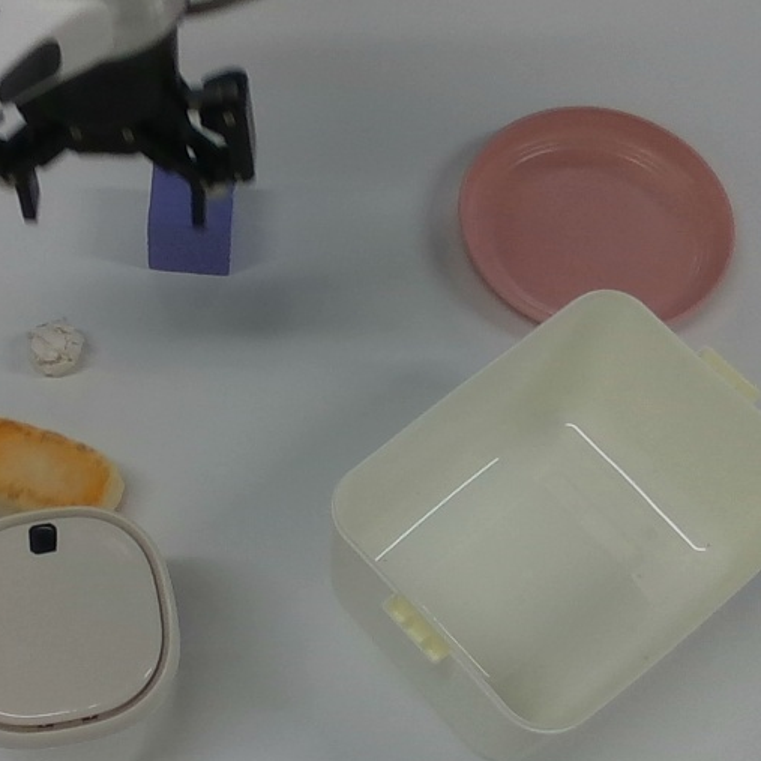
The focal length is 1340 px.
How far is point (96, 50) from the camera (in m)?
0.557
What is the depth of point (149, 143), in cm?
65.7
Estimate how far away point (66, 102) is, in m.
0.605
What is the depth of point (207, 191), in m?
0.709
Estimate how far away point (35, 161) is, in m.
0.676
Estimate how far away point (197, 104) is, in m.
0.649
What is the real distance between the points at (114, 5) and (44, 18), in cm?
3.0
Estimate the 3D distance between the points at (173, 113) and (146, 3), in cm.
9.8
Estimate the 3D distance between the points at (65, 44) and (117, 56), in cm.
4.2
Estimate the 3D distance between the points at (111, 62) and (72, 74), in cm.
1.9
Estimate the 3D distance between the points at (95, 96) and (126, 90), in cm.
1.4
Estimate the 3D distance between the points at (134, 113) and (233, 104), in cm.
5.5
